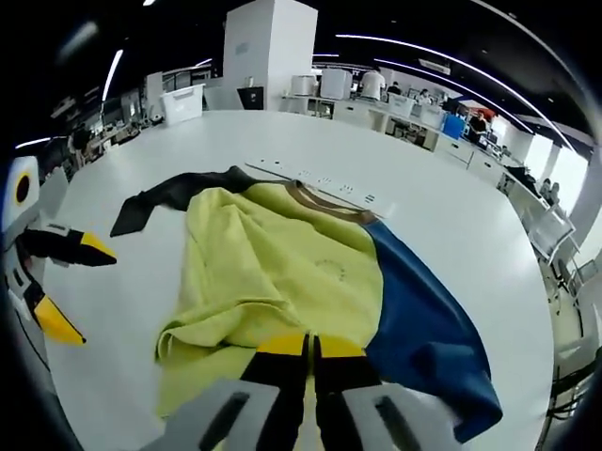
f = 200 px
Quick check: how far is the spot at (320, 180) from the garment located at (282, 273)? Roughly is fine. Use a full sentence.
=> The real-world distance between the spot at (320, 180) and the garment located at (282, 273) is approximately 213 mm.
how far away is the garment located at (282, 273) from the camera in this shot
Roughly is fine. Tell me briefly.
=> The depth of the garment located at (282, 273) is 187 mm.
Please tell me whether the spot at (290, 215) or the spot at (347, 255) is farther from the camera. Use a full sentence.
=> Between the spot at (347, 255) and the spot at (290, 215), the one that lies farther from the camera is the spot at (290, 215).
How far from the camera would you say the white table located at (451, 235) is? Roughly is fine. Use a full sentence.
=> The camera sees the white table located at (451, 235) at a depth of 271 mm.
How far into the scene is the spot at (331, 326), counting from the camera? Roughly is fine. Use a full sentence.
=> The spot at (331, 326) lies at roughly 158 mm from the camera.
Let me know the depth of the spot at (451, 358). Roughly is fine. Use a full sentence.
=> In this image, the depth of the spot at (451, 358) is roughly 126 mm.
